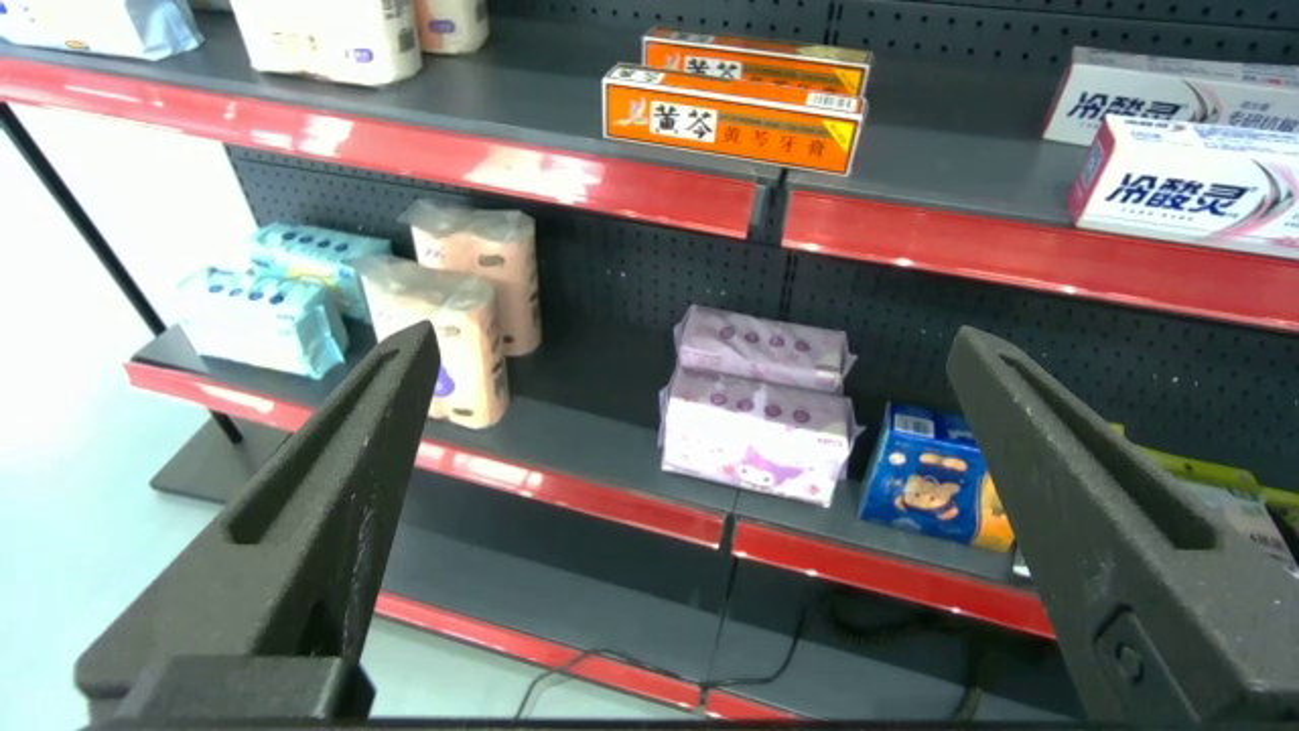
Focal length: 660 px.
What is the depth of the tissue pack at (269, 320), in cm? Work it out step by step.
Real size: about 19.8 cm
Edges: (180, 302), (345, 337)
Size in pixels = sqrt((345 - 180)^2 + (337 - 302)^2) = 169 px
Distance from the camera = focal length * real size / size in pixels = 660 * 19.8 / 169 = 77.3 cm
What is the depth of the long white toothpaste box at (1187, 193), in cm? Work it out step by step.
Real size: about 6.5 cm
Edges: (1182, 240), (1196, 125)
Size in pixels = sqrt((1196 - 1182)^2 + (240 - 125)^2) = 116 px
Distance from the camera = focal length * real size / size in pixels = 660 * 6.5 / 116 = 37.0 cm
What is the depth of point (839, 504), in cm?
70.5
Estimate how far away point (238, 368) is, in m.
0.82
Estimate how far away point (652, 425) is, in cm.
77.5
